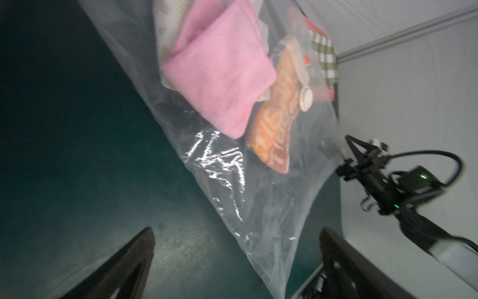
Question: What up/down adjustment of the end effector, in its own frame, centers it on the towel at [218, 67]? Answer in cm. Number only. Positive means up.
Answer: 7.8

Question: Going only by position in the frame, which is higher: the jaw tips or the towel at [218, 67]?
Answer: the towel at [218, 67]

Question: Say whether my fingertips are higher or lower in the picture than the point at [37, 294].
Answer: higher

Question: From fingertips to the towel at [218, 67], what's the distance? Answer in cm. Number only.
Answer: 13.7

